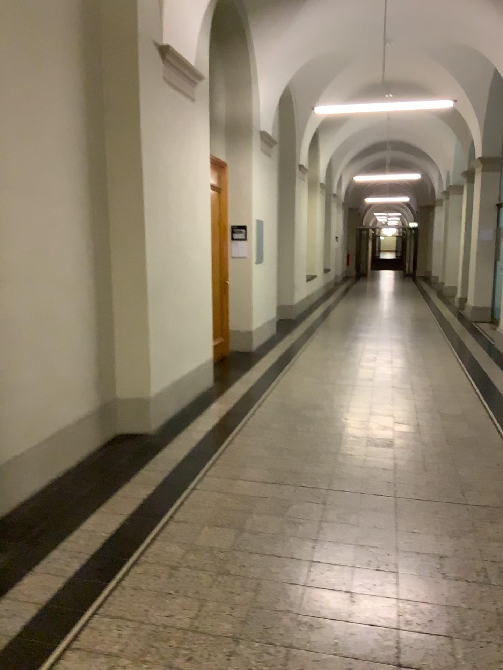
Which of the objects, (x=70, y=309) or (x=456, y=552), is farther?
(x=70, y=309)

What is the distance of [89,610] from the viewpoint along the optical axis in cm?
231

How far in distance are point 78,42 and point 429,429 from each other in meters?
3.80

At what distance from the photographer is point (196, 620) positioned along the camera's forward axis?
7.42 ft

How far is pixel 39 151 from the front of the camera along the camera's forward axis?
331 cm

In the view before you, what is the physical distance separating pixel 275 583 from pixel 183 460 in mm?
1525

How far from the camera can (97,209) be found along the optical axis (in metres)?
4.08

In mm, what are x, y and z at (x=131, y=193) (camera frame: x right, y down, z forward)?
(-893, -1002, 4188)

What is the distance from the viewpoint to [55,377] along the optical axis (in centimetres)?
359

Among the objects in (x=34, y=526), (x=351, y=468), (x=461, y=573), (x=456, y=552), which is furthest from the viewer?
(x=351, y=468)

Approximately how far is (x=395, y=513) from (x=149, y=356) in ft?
7.42

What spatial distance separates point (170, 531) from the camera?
9.65 ft

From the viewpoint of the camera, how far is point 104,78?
4.02 metres

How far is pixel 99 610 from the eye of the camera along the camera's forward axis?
231 cm

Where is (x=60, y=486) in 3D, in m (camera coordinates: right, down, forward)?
(-1.18, 0.99, 3.47)

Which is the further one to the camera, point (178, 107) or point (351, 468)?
point (178, 107)

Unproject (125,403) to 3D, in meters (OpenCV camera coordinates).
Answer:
(-0.98, 0.60, 4.43)

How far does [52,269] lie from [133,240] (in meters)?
0.87

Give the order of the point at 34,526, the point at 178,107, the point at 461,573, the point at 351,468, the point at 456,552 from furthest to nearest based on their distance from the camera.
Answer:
1. the point at 178,107
2. the point at 351,468
3. the point at 34,526
4. the point at 456,552
5. the point at 461,573

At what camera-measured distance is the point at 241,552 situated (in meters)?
2.75

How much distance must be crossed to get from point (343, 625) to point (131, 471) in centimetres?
192

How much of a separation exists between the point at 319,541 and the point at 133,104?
3.22 metres
